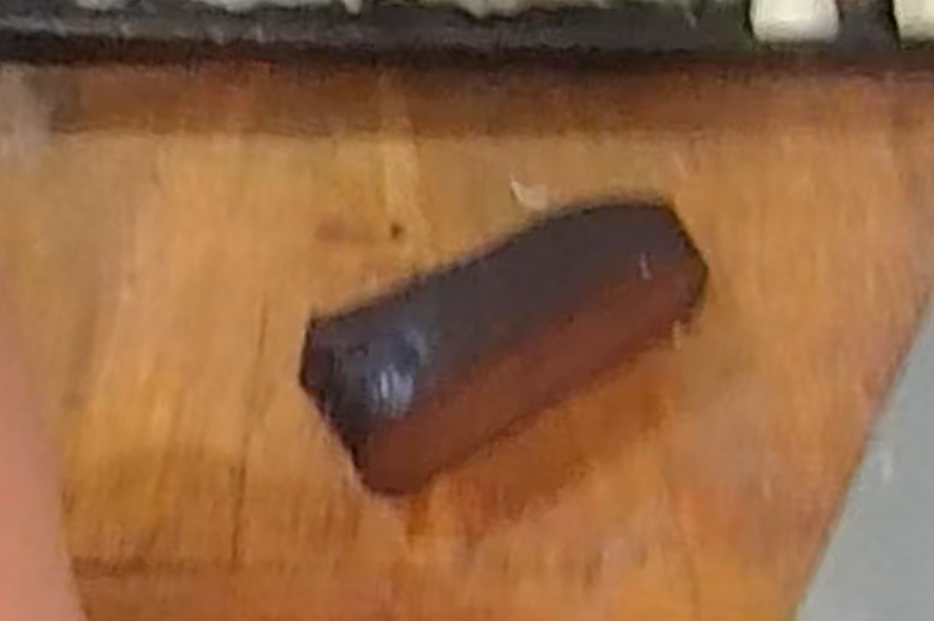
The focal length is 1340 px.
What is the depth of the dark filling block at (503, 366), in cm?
51.5
